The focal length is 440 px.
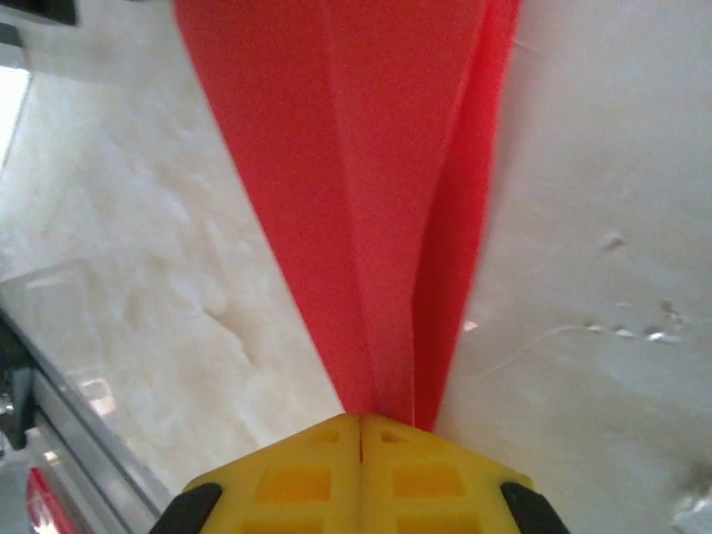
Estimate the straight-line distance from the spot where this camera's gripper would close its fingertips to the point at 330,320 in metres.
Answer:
0.026

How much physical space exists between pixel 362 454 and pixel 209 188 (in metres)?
0.085

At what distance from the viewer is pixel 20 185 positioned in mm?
224

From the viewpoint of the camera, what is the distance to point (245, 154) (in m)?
0.109

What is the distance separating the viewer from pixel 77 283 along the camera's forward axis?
0.195 metres

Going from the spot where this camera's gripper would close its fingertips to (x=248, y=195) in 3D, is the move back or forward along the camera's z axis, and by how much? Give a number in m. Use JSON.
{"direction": "forward", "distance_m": 0.018}

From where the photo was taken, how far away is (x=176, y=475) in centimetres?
16.1

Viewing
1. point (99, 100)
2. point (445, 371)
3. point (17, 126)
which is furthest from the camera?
point (17, 126)

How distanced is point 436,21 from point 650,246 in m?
0.048

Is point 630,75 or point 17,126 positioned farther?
point 17,126

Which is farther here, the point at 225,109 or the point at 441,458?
the point at 225,109

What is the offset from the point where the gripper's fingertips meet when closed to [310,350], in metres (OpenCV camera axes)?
(-0.012, -0.016, 0.014)

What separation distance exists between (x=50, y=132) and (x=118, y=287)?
8.1 centimetres

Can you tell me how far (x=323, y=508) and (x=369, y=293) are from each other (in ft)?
0.140

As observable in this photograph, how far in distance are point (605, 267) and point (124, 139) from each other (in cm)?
15.2

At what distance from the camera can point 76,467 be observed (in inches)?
9.26

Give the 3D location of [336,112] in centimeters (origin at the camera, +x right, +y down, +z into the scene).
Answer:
(-0.4, -3.2, 8.8)

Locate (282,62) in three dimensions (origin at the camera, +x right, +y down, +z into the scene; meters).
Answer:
(-0.016, -0.046, 0.097)

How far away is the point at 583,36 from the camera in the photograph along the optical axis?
0.062 metres

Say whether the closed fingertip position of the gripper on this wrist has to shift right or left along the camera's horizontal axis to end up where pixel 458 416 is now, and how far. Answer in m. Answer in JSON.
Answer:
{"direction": "right", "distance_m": 0.019}

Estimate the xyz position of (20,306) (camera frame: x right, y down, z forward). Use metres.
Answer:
(-0.197, 0.020, 0.255)

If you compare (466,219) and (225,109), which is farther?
(225,109)

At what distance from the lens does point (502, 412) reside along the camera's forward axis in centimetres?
7.8

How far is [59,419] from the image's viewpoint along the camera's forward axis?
24.0cm

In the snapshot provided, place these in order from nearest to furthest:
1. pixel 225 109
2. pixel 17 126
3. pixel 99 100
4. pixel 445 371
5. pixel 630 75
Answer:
pixel 630 75 → pixel 445 371 → pixel 225 109 → pixel 99 100 → pixel 17 126

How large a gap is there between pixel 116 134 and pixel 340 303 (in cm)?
11.4

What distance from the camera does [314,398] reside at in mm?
108
